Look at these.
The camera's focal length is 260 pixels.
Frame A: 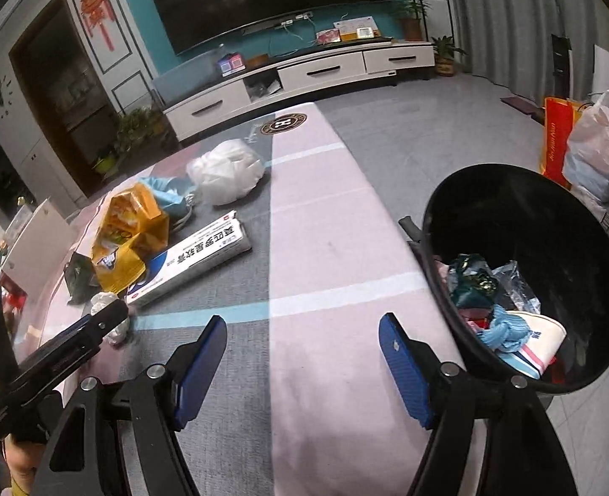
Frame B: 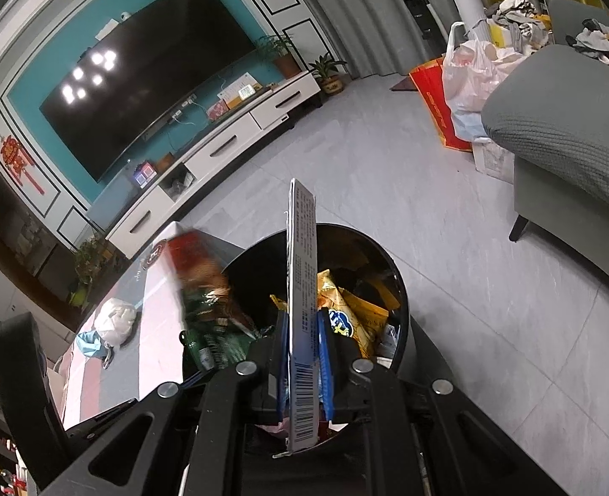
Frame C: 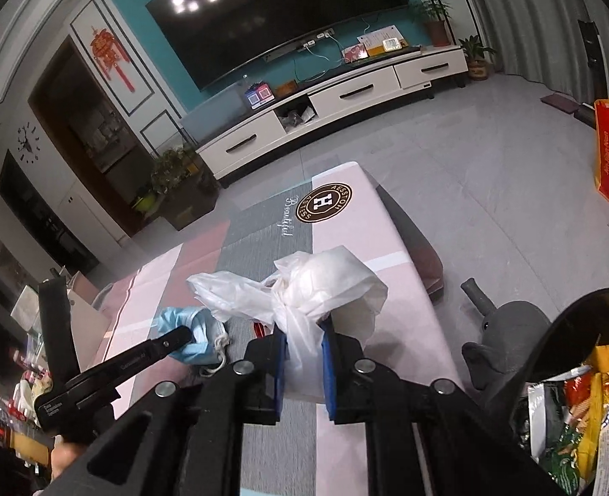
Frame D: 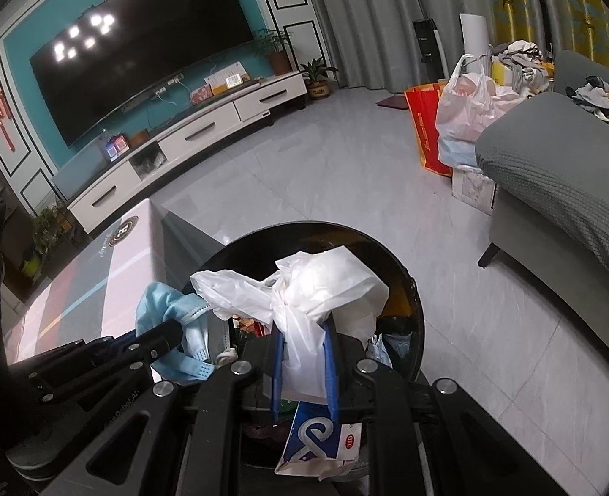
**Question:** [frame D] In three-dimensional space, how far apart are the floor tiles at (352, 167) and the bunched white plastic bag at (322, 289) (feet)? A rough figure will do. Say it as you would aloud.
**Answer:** four feet

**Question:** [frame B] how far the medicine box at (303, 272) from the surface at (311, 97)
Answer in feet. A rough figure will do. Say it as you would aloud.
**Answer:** seven feet

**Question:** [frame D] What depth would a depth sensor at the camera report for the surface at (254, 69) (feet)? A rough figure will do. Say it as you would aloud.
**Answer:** six feet

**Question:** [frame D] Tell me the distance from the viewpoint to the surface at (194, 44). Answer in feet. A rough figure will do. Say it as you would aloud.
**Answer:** five feet

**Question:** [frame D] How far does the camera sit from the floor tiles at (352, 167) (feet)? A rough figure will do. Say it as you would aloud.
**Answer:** four feet

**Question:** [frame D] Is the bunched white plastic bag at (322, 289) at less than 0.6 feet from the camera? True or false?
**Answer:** true

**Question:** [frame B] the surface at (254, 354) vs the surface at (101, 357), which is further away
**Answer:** the surface at (101, 357)

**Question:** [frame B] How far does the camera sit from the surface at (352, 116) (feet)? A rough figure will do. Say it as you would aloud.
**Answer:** five feet

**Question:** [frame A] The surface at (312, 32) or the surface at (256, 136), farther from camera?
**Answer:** the surface at (312, 32)

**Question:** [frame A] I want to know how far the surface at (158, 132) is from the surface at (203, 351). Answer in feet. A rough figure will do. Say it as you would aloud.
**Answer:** seven feet

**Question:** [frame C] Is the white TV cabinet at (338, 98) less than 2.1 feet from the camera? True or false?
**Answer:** false

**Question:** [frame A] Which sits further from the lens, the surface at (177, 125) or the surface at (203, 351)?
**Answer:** the surface at (177, 125)

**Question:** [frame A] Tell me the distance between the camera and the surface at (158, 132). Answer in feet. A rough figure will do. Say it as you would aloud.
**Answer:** five feet

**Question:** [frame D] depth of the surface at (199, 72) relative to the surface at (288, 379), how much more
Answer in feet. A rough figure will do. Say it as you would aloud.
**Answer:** five feet

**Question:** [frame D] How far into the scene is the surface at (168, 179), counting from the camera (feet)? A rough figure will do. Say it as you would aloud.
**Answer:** five feet

